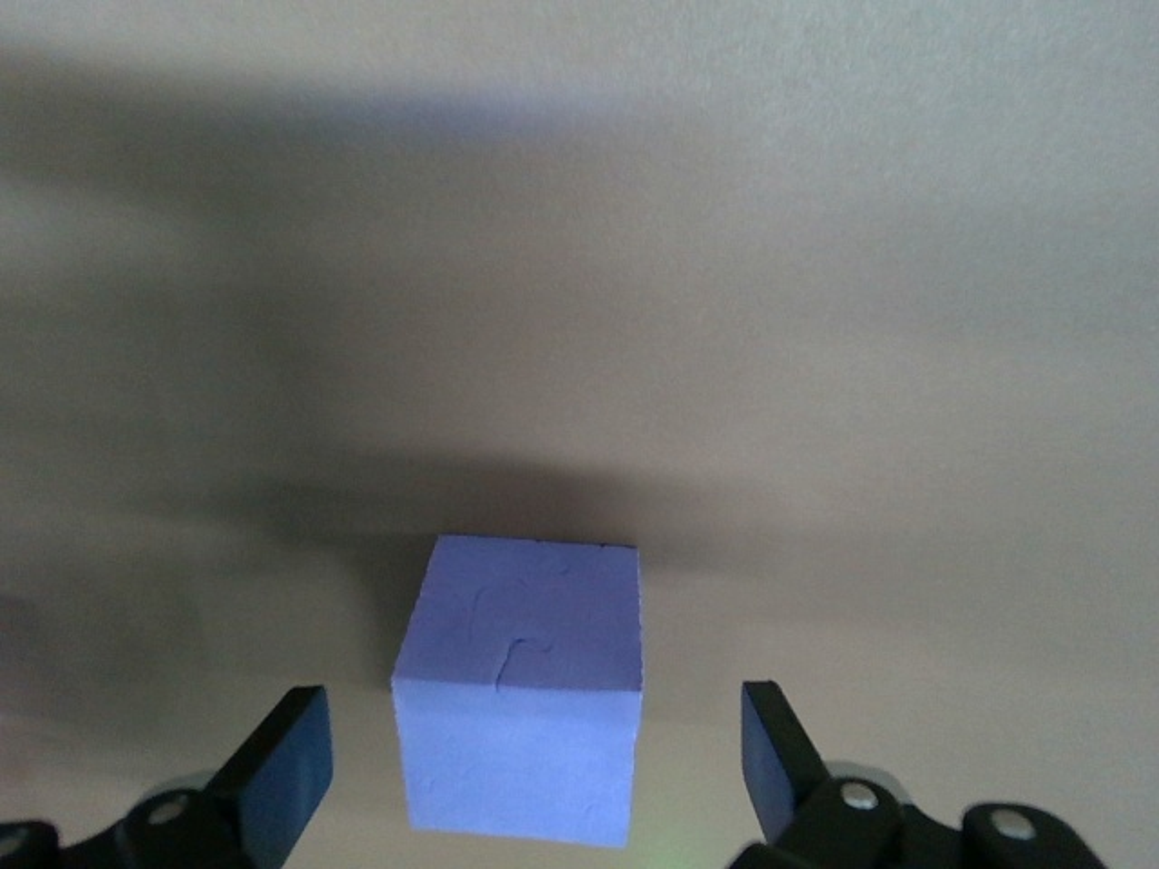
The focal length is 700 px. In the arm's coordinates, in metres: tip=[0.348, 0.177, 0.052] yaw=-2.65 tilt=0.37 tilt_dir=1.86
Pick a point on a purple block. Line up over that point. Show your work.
Purple block: at (522, 705)
Where the gripper would land: (544, 648)
Offset right in the image ≈ -0.004 m
Offset up in the image ≈ -0.007 m
Image right, in the arm's axes = (cos(yaw), sin(yaw)) = (cos(-2.65), sin(-2.65)) = (-0.882, -0.472)
Image up, in the arm's axes = (-sin(yaw), cos(yaw)) = (0.472, -0.882)
Move = offset right × image right + offset up × image up = -0.004 × (-0.882, -0.472) + (-0.007) × (0.472, -0.882) = (0.000, 0.008) m
Target = tip + move = (0.348, 0.177) + (0.000, 0.008) = (0.348, 0.185) m
Length of the move = √(0.000² + 0.008²) = 0.008 m
Already lined up (within 0.02 m)? 0.008 < 0.02, so yes
